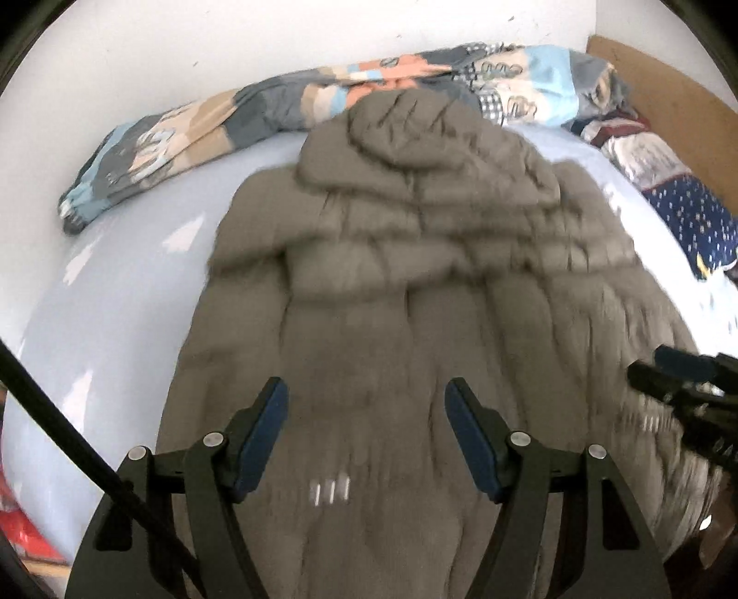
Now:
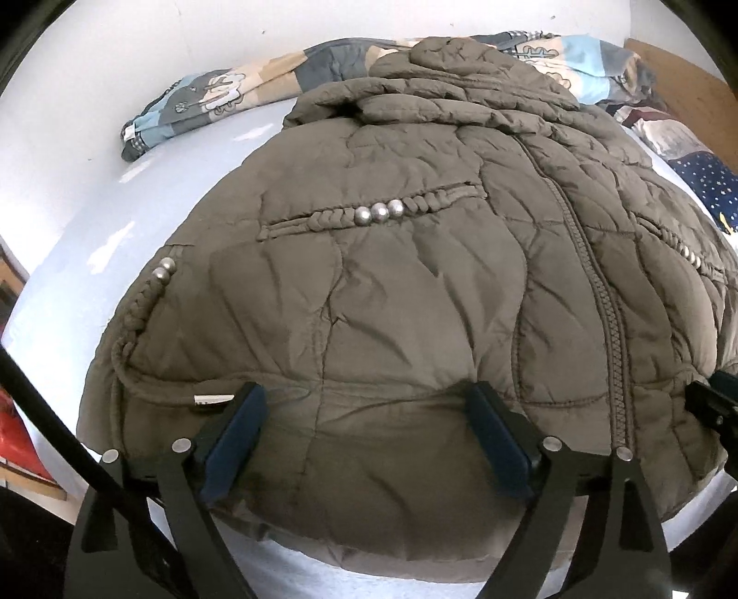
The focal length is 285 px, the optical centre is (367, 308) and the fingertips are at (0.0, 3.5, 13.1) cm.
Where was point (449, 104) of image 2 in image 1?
[399, 259]
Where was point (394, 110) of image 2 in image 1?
[330, 290]
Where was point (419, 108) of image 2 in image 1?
[361, 281]
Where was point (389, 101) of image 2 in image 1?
[323, 271]
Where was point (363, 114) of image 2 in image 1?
[294, 285]
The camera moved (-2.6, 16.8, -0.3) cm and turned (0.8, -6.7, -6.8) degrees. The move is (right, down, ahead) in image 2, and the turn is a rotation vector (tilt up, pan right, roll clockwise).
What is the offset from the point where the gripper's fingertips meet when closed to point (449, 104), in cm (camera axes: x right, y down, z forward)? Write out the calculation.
Match in image 1: (399, 259)
Lens distortion: too large to triangulate
Depth by eye ≈ 21.1 cm
Right of the camera ≈ 7.8 cm
Down from the camera ≈ -19.4 cm
Offset = (right, down, depth) - fingertips = (7.8, -19.4, 21.1) - (0.0, 3.5, 13.1) = (7.8, -22.9, 8.0) cm
Between the fingers? no
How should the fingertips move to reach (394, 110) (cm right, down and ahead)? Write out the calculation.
Match in image 1: (330, 290)
Lens distortion: too large to triangulate
Depth by eye ≈ 21.4 cm
Right of the camera ≈ 2.4 cm
Down from the camera ≈ -18.2 cm
Offset = (right, down, depth) - fingertips = (2.4, -18.2, 21.4) - (0.0, 3.5, 13.1) = (2.4, -21.7, 8.3) cm
Between the fingers? no
